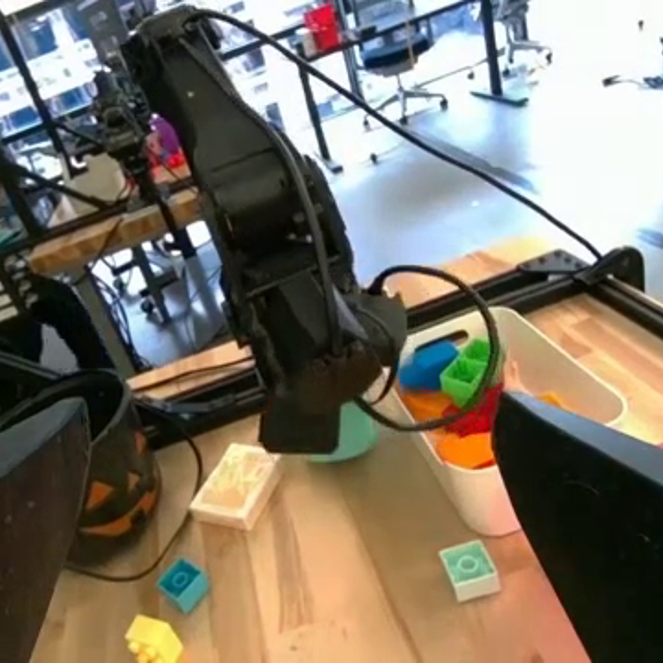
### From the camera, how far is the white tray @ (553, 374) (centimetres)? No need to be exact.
52

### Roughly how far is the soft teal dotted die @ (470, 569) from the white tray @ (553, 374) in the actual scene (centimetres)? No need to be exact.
19

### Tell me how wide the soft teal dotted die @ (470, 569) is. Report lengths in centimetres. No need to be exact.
3

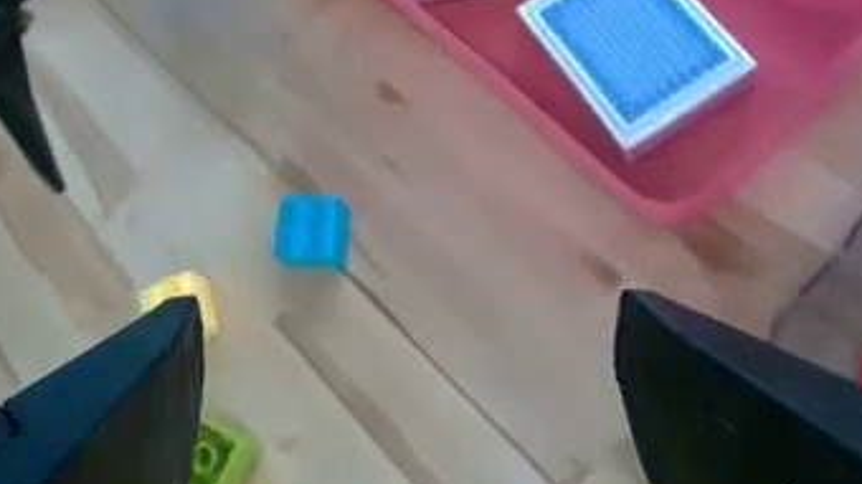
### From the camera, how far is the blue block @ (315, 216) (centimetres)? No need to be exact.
41

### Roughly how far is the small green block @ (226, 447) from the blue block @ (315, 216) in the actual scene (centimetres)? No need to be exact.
12

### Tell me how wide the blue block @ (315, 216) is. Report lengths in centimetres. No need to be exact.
4

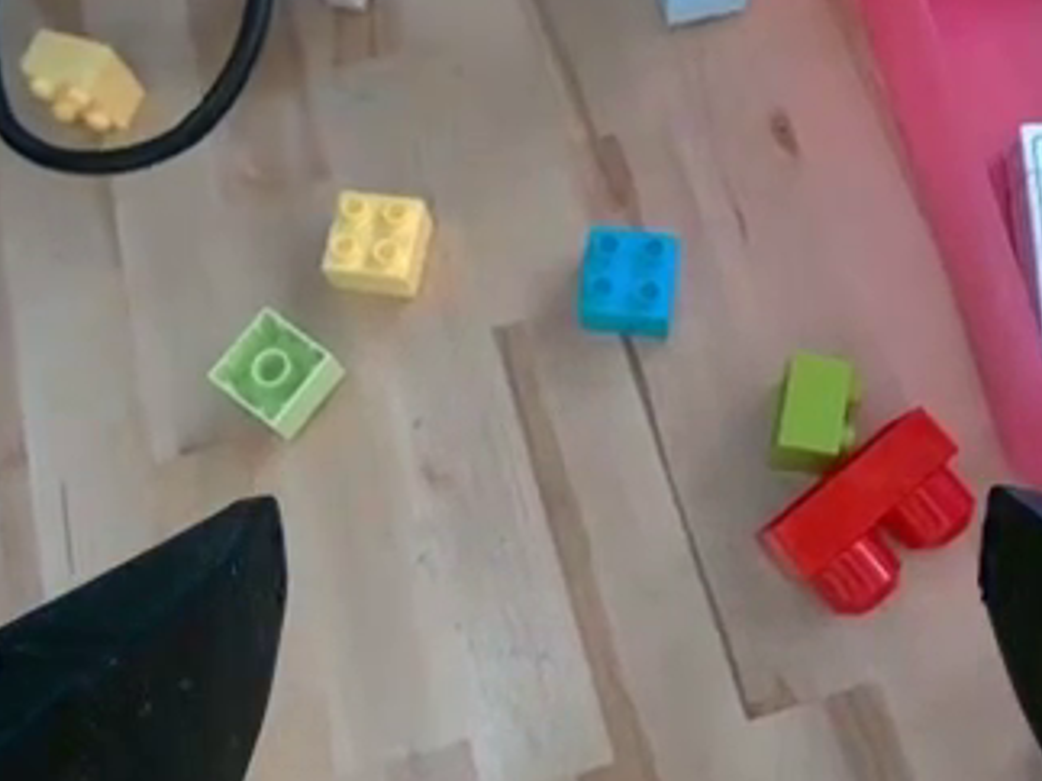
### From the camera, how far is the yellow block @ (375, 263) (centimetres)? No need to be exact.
38

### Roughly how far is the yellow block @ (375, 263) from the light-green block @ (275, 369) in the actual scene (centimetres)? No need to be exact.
5

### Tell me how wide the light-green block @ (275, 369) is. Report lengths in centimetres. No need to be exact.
4

